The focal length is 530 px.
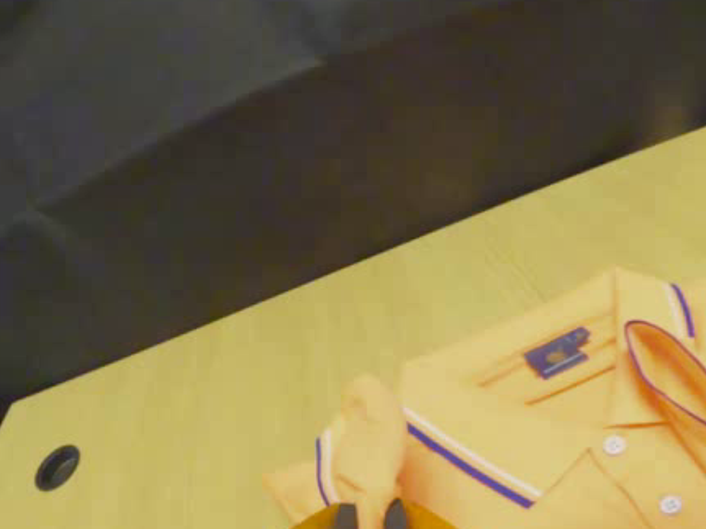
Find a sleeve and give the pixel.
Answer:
(354, 444)

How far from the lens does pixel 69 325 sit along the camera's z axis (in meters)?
0.50

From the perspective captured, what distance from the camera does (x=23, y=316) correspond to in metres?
0.49

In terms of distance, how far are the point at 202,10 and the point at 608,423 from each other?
18.14 inches

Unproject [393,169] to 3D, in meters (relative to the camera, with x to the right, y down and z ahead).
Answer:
(0.037, -0.099, 0.469)

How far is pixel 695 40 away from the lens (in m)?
0.42

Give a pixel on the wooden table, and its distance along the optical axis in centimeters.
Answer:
[138, 456], 35.2 centimeters

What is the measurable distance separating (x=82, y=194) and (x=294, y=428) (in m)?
0.32

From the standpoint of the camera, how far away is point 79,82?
16.10 inches

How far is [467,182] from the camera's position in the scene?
48.2 centimetres

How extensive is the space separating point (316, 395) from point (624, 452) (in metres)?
0.21

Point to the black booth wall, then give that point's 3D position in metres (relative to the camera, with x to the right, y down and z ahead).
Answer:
(138,146), at (-0.193, -0.122, 0.434)

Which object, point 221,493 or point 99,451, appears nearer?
point 221,493

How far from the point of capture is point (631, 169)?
1.500ft

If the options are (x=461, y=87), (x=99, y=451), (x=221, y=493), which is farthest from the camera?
(x=461, y=87)

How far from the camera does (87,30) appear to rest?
39.2cm

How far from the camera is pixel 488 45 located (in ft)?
1.39

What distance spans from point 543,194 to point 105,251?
42.9cm

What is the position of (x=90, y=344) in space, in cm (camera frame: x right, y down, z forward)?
(-28.6, 9.6, 51.4)

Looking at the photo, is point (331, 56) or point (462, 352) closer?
point (462, 352)
